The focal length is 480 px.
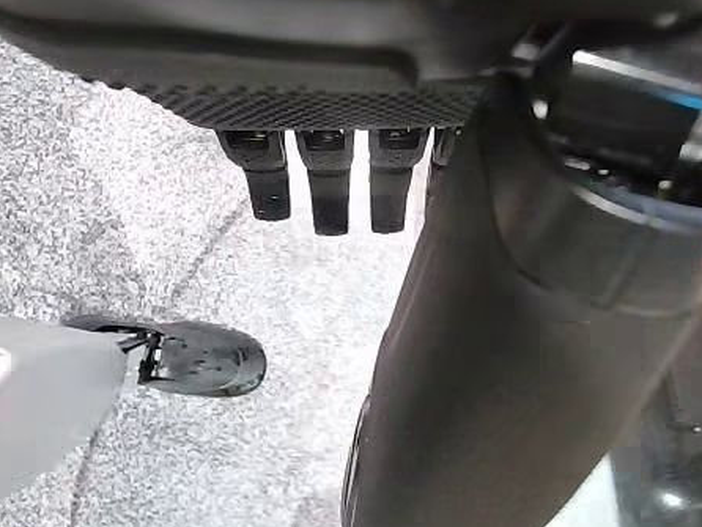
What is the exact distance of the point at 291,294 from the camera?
51.8 centimetres

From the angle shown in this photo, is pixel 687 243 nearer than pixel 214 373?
Yes

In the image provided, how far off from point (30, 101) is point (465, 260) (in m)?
0.541

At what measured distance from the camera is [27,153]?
18.04 inches

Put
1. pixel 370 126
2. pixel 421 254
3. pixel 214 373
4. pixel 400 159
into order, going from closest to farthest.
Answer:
pixel 421 254
pixel 370 126
pixel 400 159
pixel 214 373

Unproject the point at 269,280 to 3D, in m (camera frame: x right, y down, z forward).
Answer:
(-0.086, 0.019, 0.513)

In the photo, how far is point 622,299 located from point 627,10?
0.031 meters

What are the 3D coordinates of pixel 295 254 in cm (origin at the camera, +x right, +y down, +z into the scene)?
(-6.1, -0.9, 52.3)

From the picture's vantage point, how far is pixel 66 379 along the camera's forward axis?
238 millimetres

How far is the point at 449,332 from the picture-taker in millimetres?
58

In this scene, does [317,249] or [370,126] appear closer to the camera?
[370,126]

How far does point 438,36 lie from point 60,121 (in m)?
0.517

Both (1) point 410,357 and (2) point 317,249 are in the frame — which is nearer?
(1) point 410,357

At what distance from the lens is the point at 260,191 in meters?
0.177

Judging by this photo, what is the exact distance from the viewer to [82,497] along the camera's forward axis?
44.7cm

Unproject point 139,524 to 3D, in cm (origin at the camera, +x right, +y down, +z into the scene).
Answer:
(-19.9, 24.7, 45.6)

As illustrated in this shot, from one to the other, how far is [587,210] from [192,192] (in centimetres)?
49.5

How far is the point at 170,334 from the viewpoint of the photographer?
0.446 m

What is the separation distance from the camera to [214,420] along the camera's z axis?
0.484m

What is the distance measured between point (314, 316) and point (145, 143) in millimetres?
248

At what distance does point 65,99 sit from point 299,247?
26.8 cm

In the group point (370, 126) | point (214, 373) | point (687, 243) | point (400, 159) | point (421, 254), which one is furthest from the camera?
point (214, 373)

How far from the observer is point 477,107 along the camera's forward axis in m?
0.060
